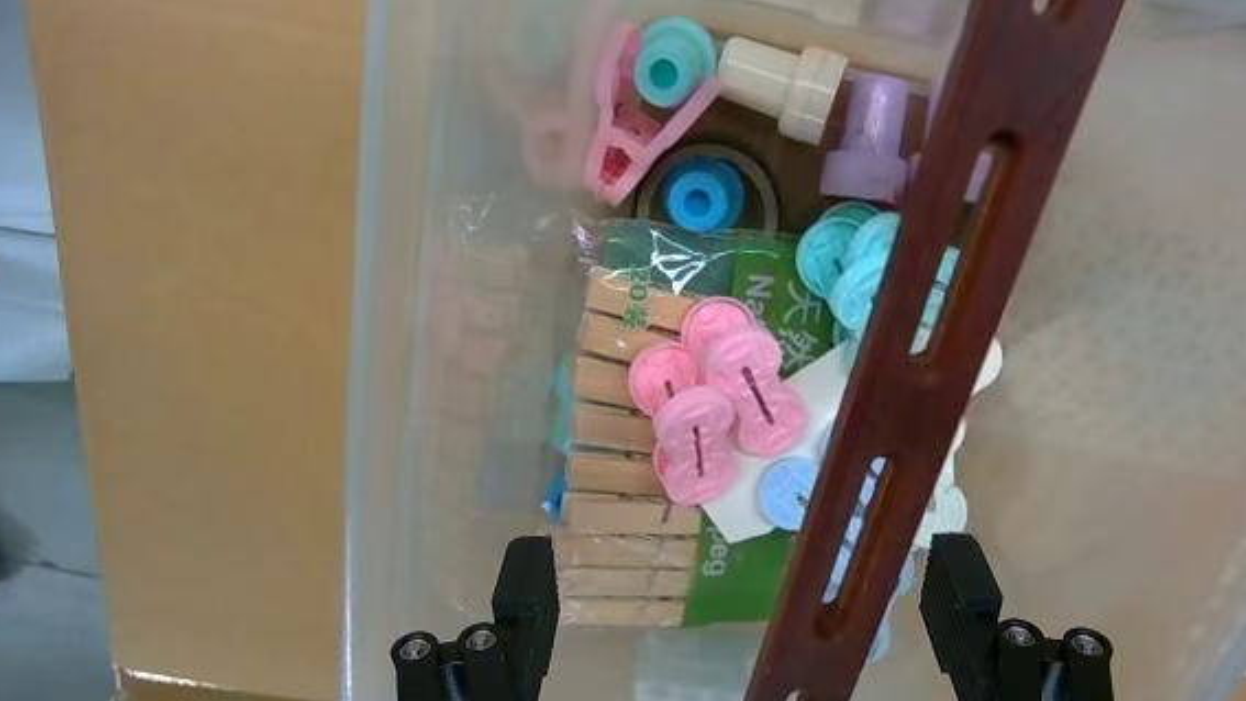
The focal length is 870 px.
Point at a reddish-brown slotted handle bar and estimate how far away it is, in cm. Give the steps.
Pixel: (930, 361)
Endpoints: (872, 319), (981, 361)
Size in the image = √((981 - 872)² + (361 - 319)²) = 117 px
Actual size ≈ 1.8 cm
Depth = focal length × actual size / size in the image = 870 × 1.8 / 117 = 13.4 cm
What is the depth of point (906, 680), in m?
0.342
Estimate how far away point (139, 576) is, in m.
0.376
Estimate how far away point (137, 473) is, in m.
0.354
